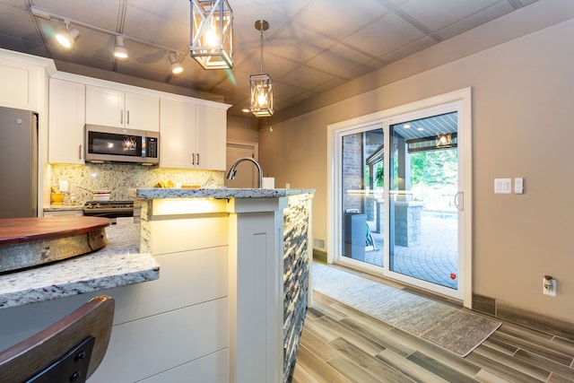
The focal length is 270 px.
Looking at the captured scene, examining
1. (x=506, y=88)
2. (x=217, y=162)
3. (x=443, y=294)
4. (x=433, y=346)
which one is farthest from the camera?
(x=217, y=162)

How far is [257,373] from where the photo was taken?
114 cm

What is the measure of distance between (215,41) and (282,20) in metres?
1.30

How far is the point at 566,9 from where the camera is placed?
208cm

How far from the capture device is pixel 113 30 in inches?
106

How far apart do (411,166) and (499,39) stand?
1.42 m

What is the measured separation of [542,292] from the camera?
2.18 metres

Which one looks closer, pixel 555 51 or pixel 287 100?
pixel 555 51

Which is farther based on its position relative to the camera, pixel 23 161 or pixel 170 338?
pixel 23 161

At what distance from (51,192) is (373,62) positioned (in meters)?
4.23

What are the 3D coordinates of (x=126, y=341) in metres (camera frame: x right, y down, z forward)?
(-0.53, 0.49, 0.89)

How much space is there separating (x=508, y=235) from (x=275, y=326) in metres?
2.32

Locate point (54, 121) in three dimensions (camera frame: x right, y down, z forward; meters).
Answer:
(-2.71, -0.81, 3.14)

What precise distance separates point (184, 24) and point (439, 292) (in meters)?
3.75

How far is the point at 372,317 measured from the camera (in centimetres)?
238

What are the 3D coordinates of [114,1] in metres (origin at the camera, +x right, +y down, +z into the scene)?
(-1.45, -1.59, 2.26)

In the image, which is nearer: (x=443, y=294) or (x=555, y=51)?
(x=555, y=51)

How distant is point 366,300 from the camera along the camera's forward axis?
273cm

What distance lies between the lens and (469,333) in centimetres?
214

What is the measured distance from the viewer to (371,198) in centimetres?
376

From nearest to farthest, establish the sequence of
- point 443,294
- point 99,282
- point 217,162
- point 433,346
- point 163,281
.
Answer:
point 99,282, point 163,281, point 433,346, point 443,294, point 217,162

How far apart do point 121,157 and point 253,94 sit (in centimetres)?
217

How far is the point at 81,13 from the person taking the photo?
7.89 feet
